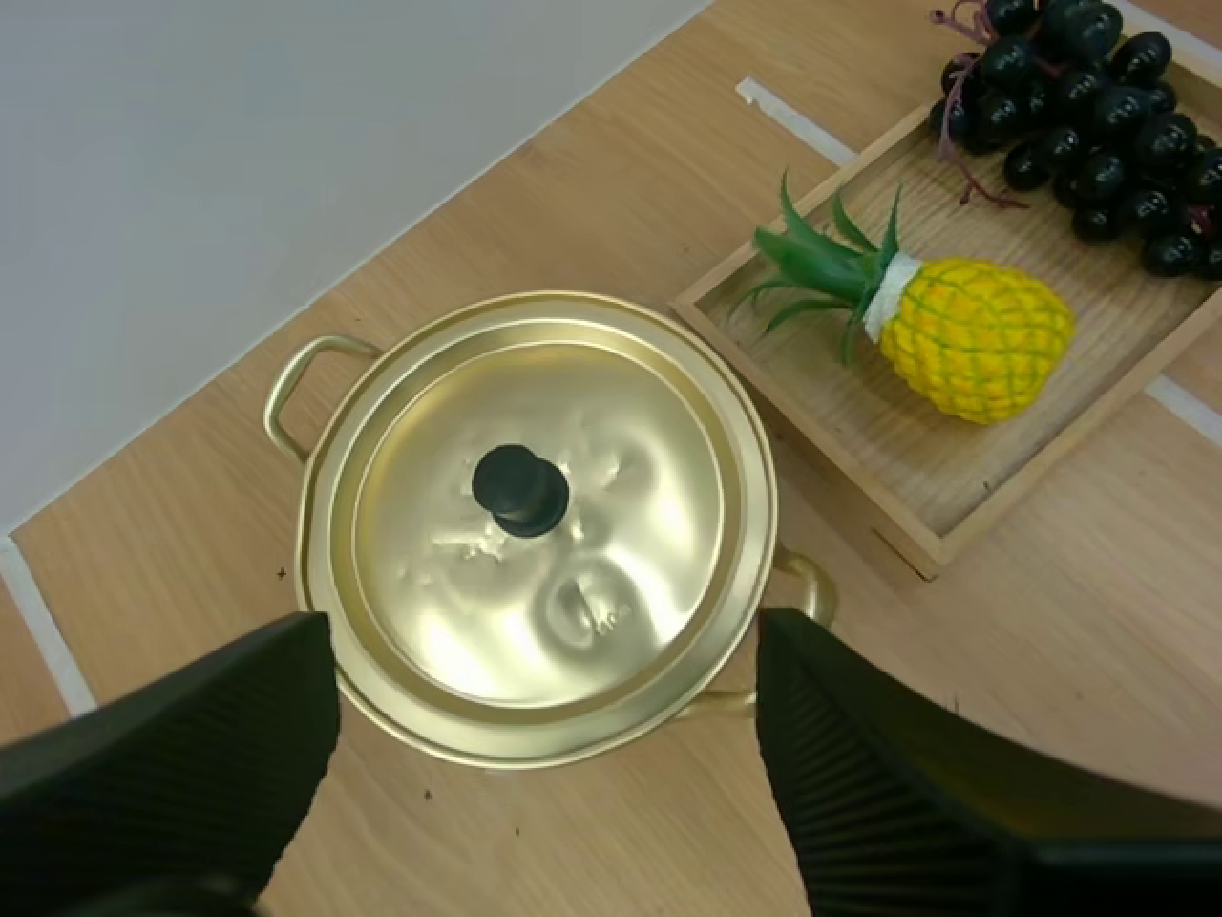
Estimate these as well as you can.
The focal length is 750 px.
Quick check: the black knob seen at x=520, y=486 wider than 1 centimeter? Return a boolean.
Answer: True
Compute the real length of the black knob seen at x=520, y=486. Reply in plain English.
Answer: Based on the photo, the length of the black knob seen at x=520, y=486 is estimated at 3.4 centimeters.
